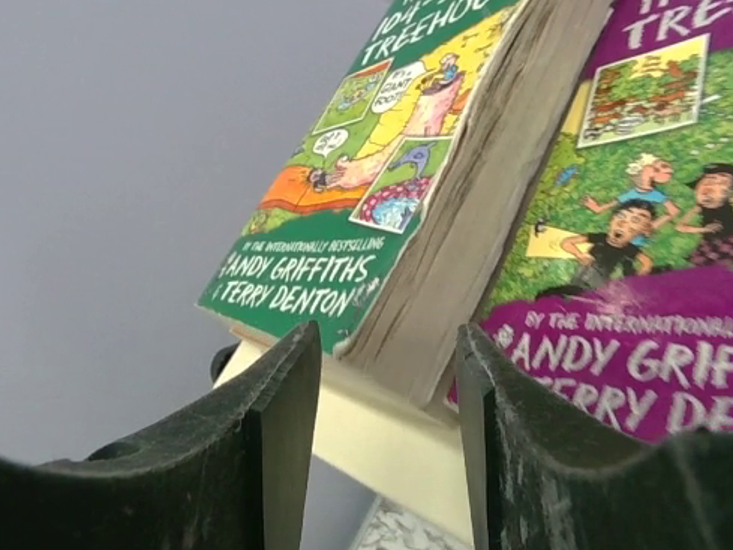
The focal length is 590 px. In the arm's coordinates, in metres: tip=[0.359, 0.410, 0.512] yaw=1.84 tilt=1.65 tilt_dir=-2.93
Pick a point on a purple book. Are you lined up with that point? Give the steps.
Purple book: pixel (690, 283)
Where the gripper would land if it went straight down: (467, 403)
Gap right in the image ≈ 0.068 m
Gap up in the image ≈ 0.005 m
Image right, in the arm's axes = (cos(yaw), sin(yaw)) = (cos(1.84), sin(1.84)) = (-0.266, 0.964)
Image up, in the arm's axes = (-sin(yaw), cos(yaw)) = (-0.964, -0.266)
Move = gap right · image right + gap up · image up = 0.068 · (-0.266, 0.964) + 0.005 · (-0.964, -0.266) = (-0.023, 0.064) m
Target = tip + move = (0.359, 0.410) + (-0.023, 0.064) = (0.336, 0.474) m
Distance to move = √((-0.023)² + 0.064²) = 0.068 m
Lined up (within 0.02 m)? 0.068 ≥ 0.02, so no
